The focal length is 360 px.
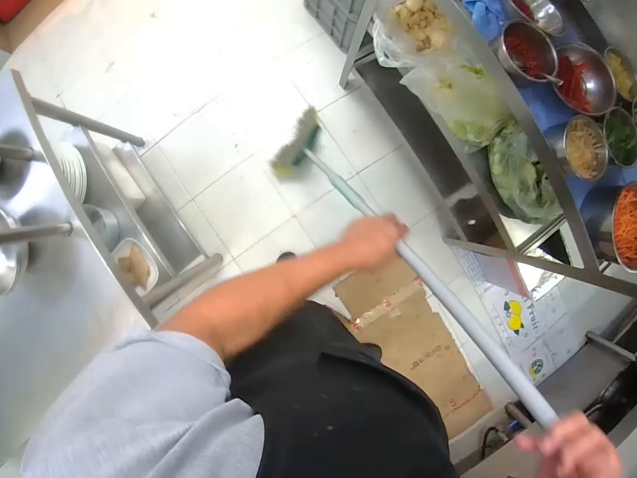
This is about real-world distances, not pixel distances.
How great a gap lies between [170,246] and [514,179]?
1126mm

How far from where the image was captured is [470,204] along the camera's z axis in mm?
1255

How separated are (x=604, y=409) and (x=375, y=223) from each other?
5.661 ft

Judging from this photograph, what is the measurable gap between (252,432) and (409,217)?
4.048 feet

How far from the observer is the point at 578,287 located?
149.7cm

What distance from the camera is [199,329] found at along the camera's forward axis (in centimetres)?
36.9

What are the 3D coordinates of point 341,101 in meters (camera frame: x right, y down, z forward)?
(0.093, -0.587, 1.442)

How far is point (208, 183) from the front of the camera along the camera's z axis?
57.15 inches

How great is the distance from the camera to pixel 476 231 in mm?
1289

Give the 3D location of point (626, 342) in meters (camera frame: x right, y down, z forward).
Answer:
(1.558, 0.474, 1.243)

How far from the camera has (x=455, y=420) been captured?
156.4cm

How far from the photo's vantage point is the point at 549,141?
527 mm

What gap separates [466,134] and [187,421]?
0.883m

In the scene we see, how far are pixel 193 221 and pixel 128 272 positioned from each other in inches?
23.99

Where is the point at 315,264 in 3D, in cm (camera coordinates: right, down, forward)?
(-0.4, 3.5, 48.4)

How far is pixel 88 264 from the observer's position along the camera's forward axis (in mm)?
543

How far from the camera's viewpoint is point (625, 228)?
53.3cm

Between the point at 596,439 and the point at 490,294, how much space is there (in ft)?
4.757
